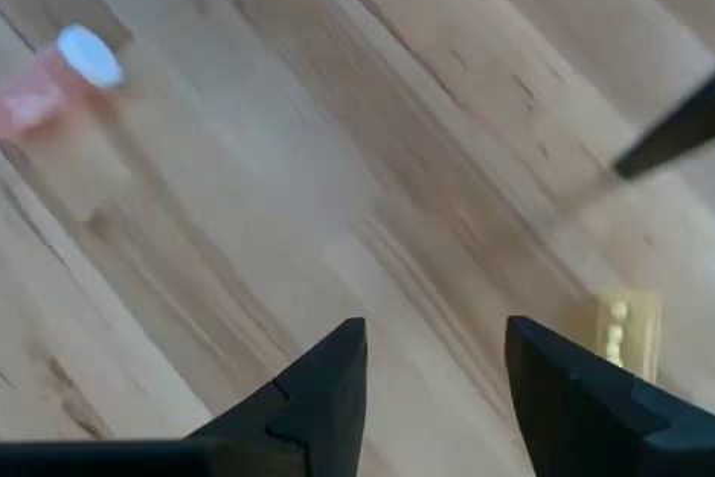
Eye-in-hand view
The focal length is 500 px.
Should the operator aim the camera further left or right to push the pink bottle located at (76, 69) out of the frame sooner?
right
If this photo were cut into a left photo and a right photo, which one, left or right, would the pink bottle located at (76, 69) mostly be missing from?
right
